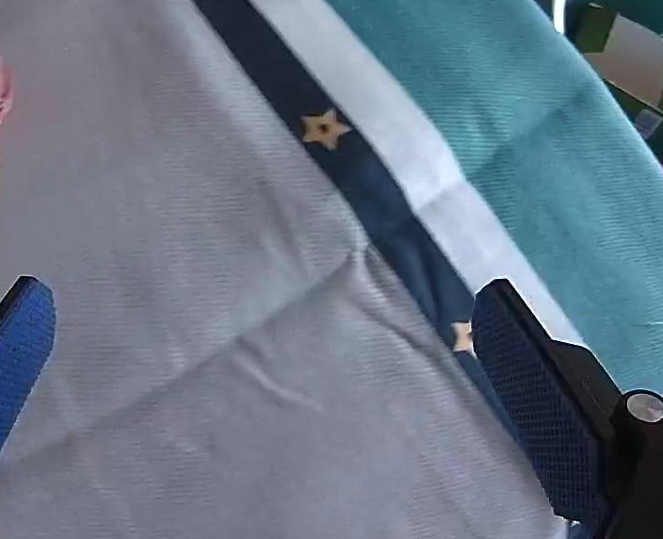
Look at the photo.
The distance from the camera to the spot at (611,302) is 8.5 inches.
From the spot at (553,317) to the spot at (521,17) it is 5.2 inches.
From the viewpoint of this photo, the spot at (521,17) is 9.3 inches away.
The depth of the spot at (581,74) is 9.3 inches.
